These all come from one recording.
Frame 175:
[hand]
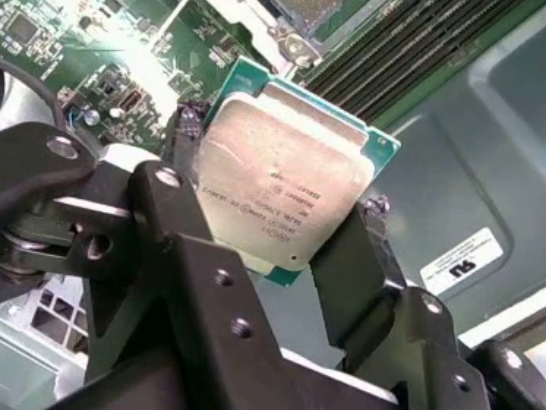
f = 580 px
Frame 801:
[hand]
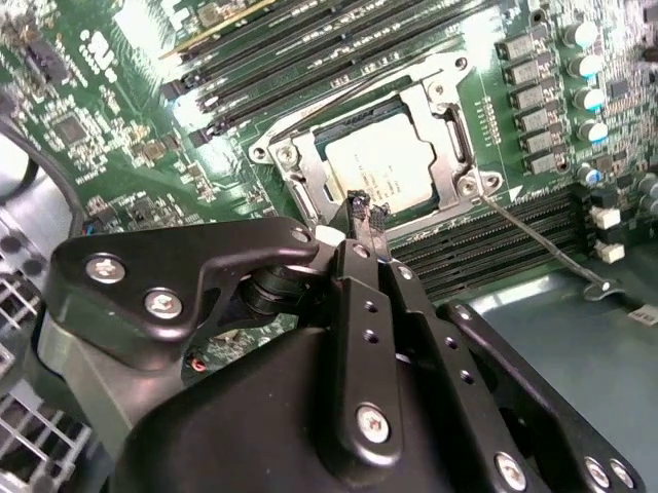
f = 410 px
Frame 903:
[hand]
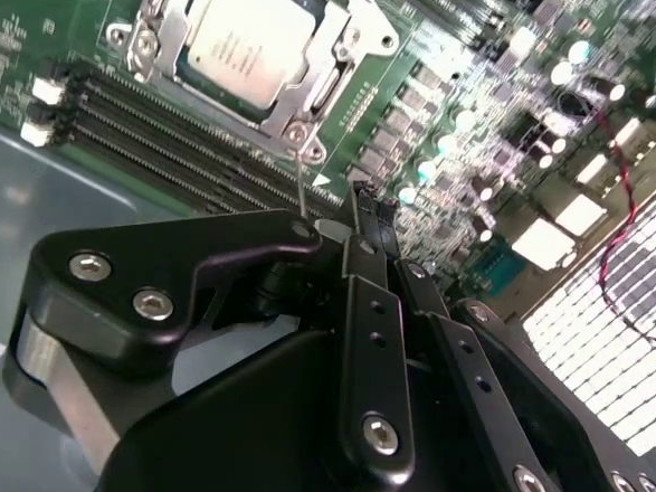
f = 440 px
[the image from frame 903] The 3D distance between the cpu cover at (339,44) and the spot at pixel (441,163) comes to 2.8 inches.
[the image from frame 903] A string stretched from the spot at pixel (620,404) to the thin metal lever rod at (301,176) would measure 6.0 inches.
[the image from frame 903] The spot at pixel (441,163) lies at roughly 8.0 inches from the camera.
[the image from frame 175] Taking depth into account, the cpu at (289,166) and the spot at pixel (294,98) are 0.7 inches apart.
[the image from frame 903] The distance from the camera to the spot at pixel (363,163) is 7.8 inches.
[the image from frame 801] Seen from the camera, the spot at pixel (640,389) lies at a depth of 6.1 inches.
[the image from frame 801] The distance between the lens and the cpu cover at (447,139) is 6.9 inches.
